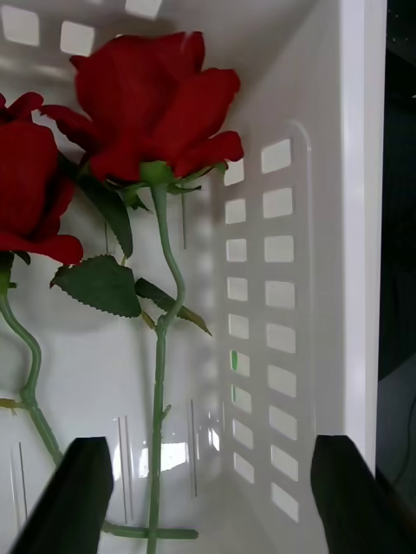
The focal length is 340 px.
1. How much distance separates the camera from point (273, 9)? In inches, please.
6.1 in.
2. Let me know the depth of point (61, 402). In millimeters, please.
198 mm.
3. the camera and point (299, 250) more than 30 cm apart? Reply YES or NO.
NO.
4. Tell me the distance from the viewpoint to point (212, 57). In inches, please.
7.3 in.
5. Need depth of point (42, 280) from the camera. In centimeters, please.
19.1 cm.
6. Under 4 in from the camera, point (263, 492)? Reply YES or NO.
NO.
